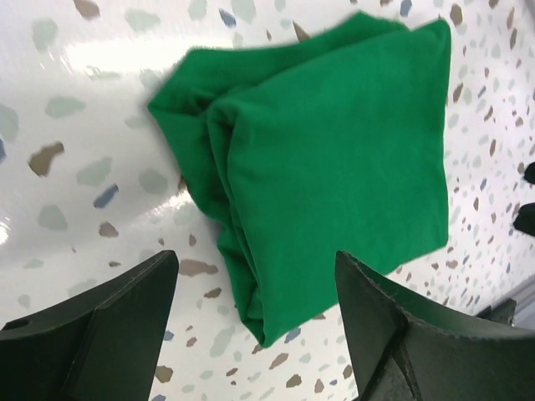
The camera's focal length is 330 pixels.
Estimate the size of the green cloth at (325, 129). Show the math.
Real span ~ 18.5 cm
Edge pixels: (288, 45), (388, 272)
Span in pixels = sqrt((388 - 288)**2 + (272 - 45)**2) = 248 px
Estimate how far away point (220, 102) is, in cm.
16.1
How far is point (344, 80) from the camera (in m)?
0.197
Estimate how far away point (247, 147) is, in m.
0.171
